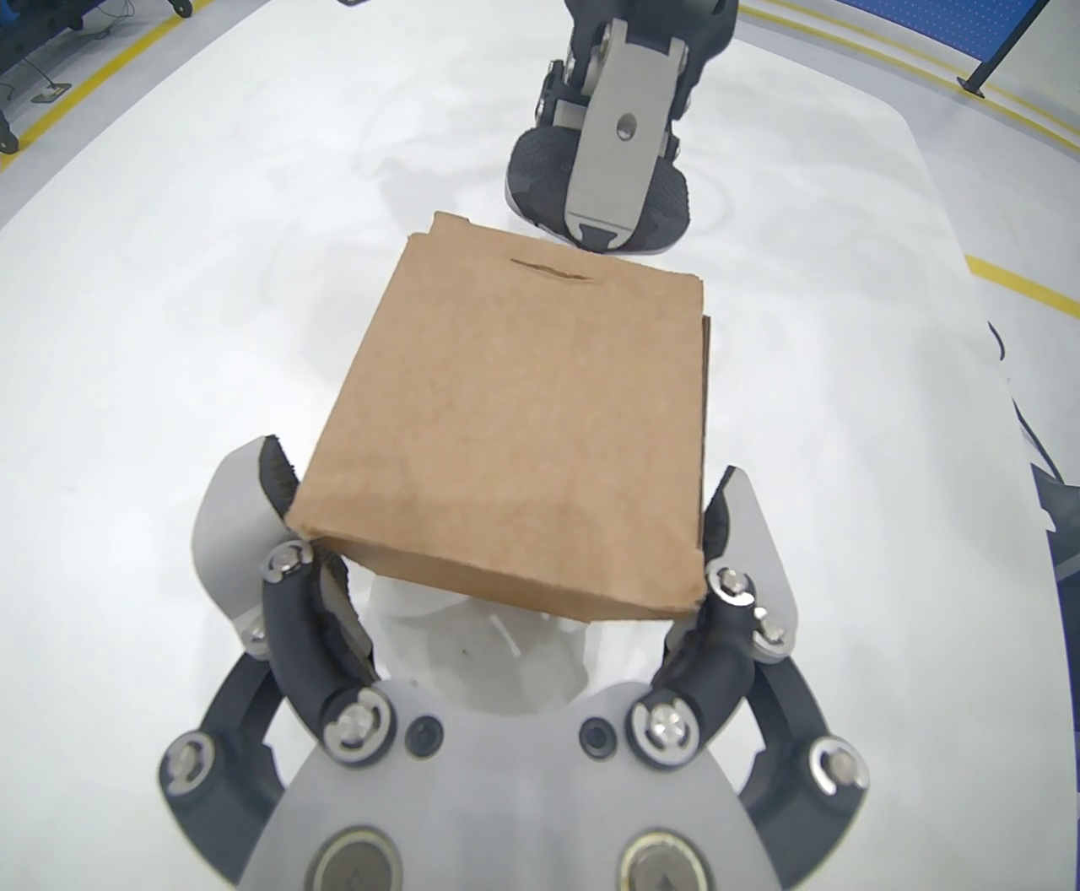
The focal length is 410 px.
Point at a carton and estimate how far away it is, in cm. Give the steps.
Pixel: (515, 422)
Edge pixels: (347, 377), (702, 466)
Apparent size = sqrt((702 - 347)**2 + (466 - 377)**2) = 366 px
Physical size ~ 8.4 cm
Distance from the camera = focal length * physical size / apparent size = 410 * 8.4 / 366 = 9.4 cm
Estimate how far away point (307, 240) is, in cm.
20.0
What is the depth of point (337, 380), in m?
0.173
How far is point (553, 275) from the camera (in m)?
0.111
